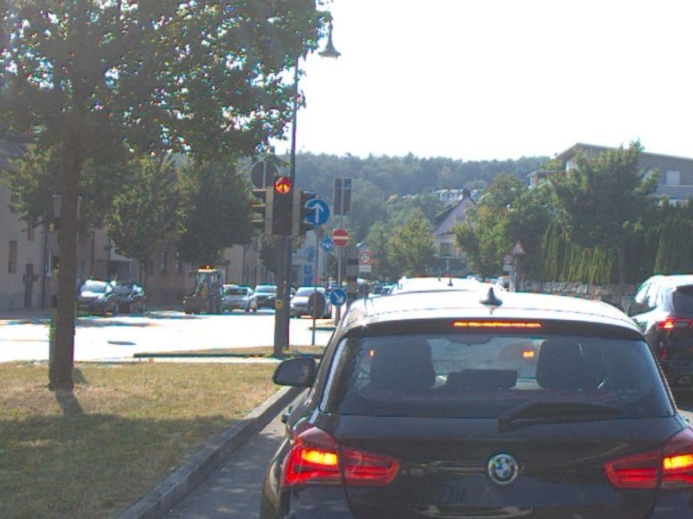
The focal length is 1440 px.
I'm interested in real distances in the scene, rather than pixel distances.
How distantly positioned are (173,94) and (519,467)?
1168cm

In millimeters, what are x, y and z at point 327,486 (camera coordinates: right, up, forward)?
(-65, -746, 4954)

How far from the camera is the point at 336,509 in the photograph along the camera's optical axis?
16.1 feet

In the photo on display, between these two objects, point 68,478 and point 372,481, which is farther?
point 68,478

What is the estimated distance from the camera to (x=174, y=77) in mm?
17014

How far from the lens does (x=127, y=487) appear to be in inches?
376

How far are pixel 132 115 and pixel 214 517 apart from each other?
28.9ft

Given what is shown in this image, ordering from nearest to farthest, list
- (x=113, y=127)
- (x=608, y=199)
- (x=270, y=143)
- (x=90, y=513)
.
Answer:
(x=90, y=513) < (x=113, y=127) < (x=270, y=143) < (x=608, y=199)

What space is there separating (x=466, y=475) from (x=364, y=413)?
1.64 ft

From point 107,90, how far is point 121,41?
2.64ft

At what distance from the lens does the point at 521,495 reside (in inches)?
189

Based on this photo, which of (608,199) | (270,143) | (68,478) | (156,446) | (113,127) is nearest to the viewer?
(68,478)

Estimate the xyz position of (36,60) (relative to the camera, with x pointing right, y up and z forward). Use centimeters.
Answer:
(-353, 215, 1662)

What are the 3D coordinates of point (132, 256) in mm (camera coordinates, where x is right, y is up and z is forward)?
(-11426, 170, 77620)

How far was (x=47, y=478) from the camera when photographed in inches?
397

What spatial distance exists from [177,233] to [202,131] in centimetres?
6339

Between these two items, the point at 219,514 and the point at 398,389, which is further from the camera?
the point at 219,514

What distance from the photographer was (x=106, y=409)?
1546 cm

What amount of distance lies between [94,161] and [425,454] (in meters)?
11.4

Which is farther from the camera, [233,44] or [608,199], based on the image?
[608,199]

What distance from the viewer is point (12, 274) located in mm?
66686

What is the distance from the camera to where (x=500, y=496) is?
4786 millimetres

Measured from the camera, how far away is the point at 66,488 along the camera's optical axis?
9.54m
